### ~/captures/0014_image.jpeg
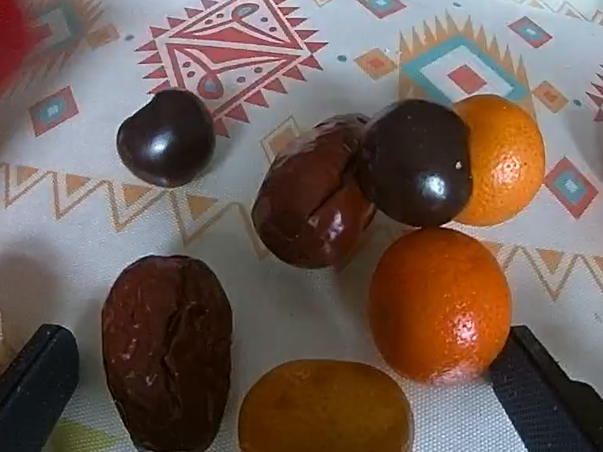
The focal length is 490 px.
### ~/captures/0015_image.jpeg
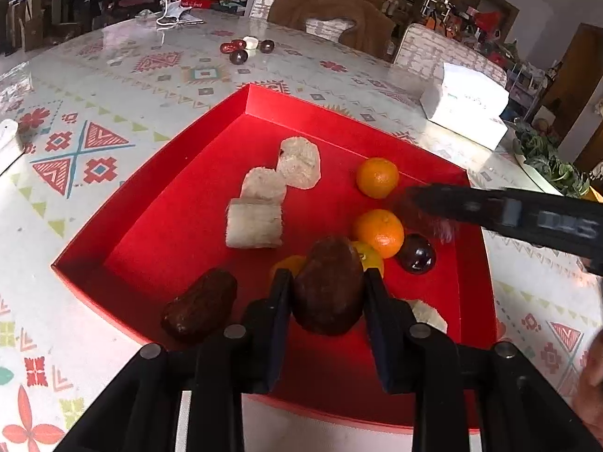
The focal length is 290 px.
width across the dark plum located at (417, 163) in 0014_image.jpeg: 2.6 cm
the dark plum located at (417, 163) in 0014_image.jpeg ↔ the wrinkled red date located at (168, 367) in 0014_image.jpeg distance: 6.4 cm
